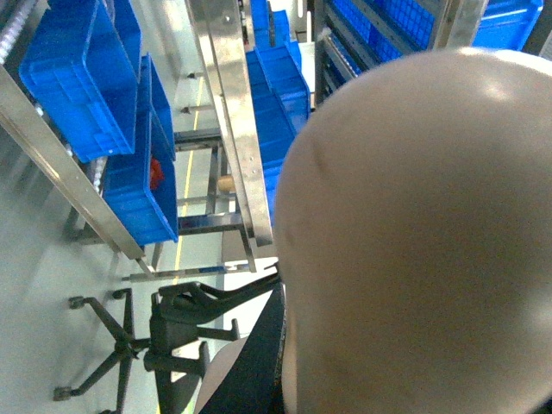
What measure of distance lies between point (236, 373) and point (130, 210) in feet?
4.244

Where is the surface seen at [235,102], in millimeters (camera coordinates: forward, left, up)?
(845, 119, 273)

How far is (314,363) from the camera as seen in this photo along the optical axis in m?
0.063

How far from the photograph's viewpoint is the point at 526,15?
2.757 feet

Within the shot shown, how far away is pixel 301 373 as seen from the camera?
0.218 feet

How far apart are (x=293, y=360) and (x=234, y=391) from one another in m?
0.013

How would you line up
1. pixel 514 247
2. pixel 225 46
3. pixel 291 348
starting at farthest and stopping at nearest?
pixel 225 46
pixel 291 348
pixel 514 247

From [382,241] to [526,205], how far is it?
20mm

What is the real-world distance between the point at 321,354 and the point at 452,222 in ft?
0.105

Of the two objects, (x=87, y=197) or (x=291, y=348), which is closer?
(x=291, y=348)

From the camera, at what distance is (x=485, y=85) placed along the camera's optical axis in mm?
51

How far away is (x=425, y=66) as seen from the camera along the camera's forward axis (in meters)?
0.056

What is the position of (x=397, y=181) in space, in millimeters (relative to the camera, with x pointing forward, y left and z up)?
(51, -17, 5)

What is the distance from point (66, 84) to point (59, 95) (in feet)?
0.128

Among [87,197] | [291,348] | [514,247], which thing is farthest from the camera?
[87,197]

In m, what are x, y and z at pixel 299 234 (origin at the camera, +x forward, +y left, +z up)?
(0.062, -0.003, -0.004)

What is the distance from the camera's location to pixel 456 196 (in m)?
0.049

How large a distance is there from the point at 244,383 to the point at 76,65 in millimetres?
1010

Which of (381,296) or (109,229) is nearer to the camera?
(381,296)

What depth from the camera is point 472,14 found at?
29.33 inches

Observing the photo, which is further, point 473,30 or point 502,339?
point 473,30

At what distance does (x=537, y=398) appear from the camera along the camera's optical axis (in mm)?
54

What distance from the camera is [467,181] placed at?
4.8 centimetres
